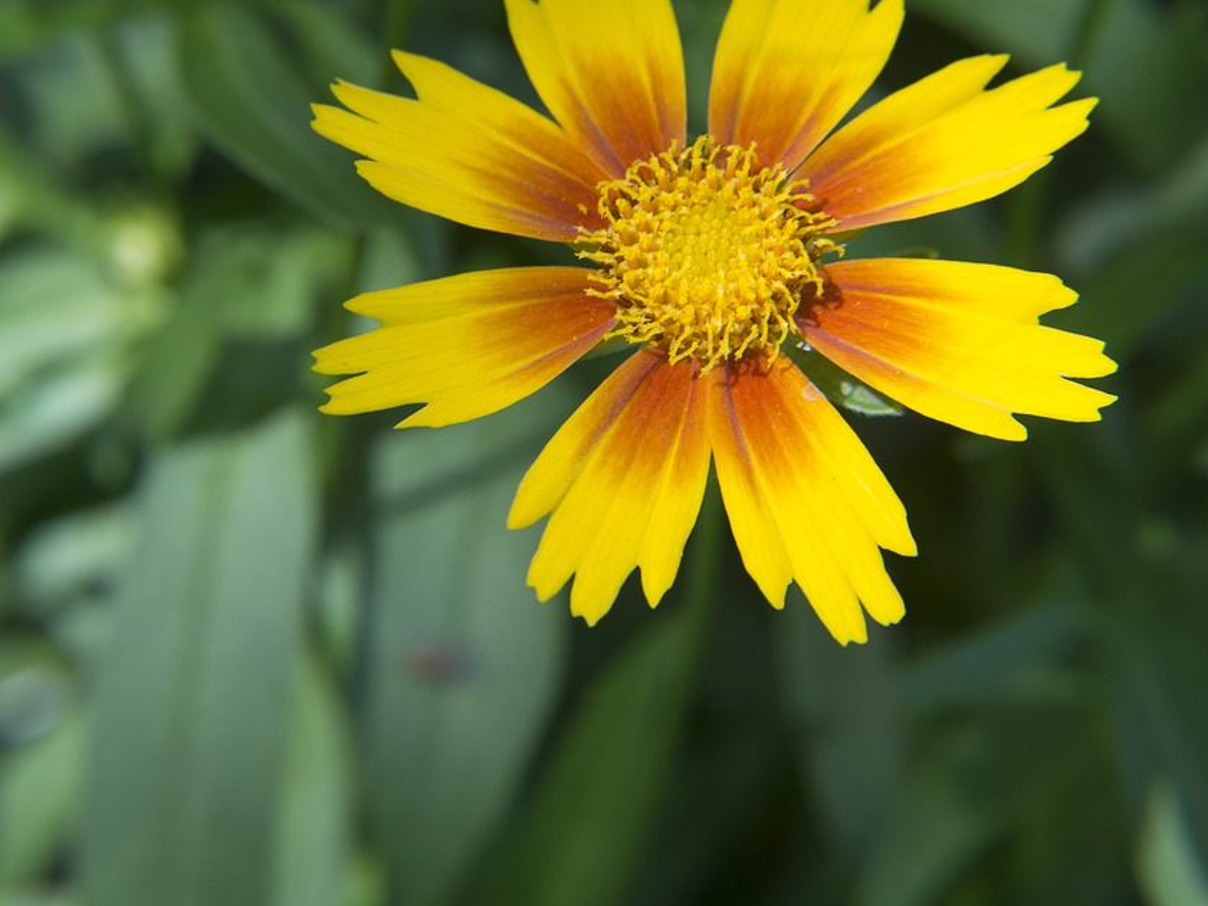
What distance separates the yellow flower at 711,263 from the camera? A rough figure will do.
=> 0.16 metres.
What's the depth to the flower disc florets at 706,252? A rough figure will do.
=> That's 0.16 metres.
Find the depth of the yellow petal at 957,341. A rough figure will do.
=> I'd say 0.15 metres.
